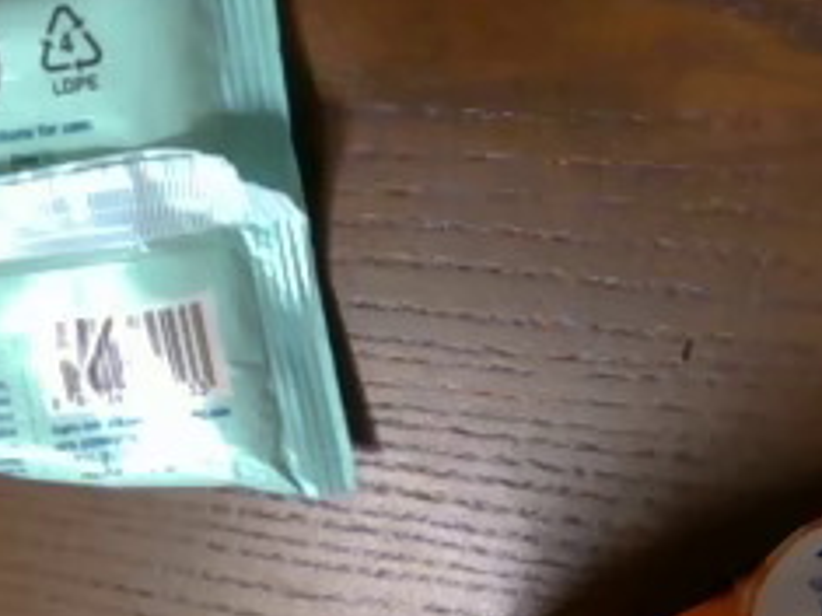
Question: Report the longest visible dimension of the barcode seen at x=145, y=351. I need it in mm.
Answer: 26 millimetres

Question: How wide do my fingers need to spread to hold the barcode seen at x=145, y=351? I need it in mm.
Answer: 13 millimetres

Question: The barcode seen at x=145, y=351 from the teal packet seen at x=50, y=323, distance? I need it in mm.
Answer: 15 millimetres

